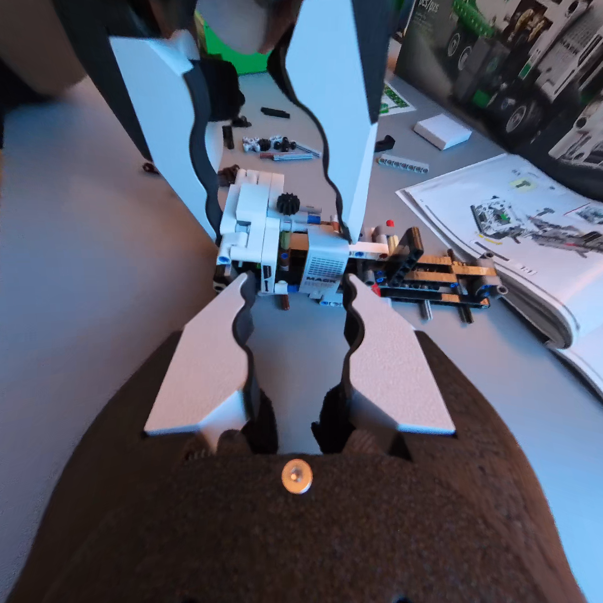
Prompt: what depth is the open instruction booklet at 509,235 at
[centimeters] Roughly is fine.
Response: 23

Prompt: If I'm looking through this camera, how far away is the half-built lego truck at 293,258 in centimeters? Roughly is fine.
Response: 16

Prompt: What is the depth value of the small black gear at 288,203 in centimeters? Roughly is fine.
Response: 14

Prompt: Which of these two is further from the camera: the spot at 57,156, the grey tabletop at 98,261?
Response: spot at 57,156

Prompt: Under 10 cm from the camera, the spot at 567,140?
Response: no

